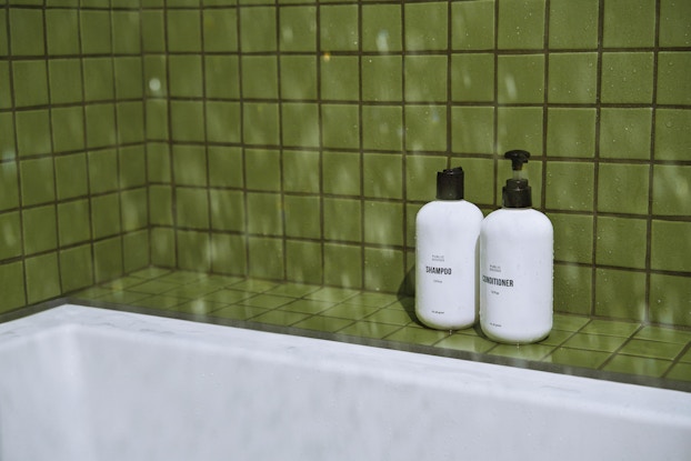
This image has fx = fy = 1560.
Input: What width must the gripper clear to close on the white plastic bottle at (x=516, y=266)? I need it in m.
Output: 0.072
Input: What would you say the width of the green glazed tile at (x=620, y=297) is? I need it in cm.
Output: 5.8
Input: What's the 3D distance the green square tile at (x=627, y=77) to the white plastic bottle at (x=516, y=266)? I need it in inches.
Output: 9.3
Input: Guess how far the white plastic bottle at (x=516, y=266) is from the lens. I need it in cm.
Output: 157.4
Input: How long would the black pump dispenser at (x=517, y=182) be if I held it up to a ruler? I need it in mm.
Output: 58
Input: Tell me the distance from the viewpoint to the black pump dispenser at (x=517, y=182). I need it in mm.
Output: 1582
